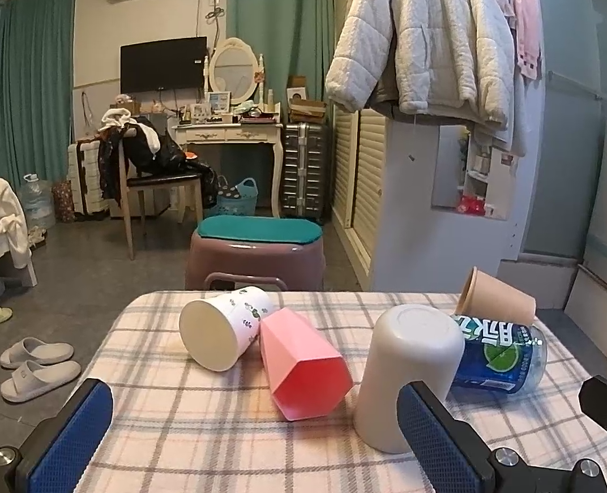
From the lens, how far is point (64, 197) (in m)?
2.378

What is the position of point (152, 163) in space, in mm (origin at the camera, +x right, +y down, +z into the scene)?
(-785, -456, 1688)

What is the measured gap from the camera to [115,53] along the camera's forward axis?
91.91 inches

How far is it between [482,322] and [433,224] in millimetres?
1089

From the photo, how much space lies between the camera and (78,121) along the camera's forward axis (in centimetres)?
254.0

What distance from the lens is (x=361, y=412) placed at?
244 mm

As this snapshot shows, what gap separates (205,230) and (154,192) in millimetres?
1904

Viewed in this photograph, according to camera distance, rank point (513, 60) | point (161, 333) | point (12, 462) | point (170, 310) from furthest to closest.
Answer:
point (513, 60) > point (170, 310) > point (161, 333) > point (12, 462)

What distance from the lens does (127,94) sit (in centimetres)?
242.1

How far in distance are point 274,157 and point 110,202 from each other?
1.350 meters

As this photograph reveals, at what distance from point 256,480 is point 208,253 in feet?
2.083

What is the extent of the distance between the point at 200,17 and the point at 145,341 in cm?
285.3

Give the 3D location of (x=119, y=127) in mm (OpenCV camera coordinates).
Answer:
(-898, -627, 1508)

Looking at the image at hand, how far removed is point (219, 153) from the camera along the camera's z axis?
2.507 m

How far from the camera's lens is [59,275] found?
1.538 metres

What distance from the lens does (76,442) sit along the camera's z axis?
0.216ft

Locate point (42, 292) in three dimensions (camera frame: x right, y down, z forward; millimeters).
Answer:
(-1277, 200, 1353)

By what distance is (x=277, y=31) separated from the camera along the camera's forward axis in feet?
7.866

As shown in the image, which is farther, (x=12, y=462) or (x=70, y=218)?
(x=70, y=218)

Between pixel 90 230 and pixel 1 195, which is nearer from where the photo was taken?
pixel 1 195

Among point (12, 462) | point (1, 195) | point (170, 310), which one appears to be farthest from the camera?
point (1, 195)

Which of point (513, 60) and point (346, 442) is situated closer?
point (346, 442)

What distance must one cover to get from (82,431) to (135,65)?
119.44 inches
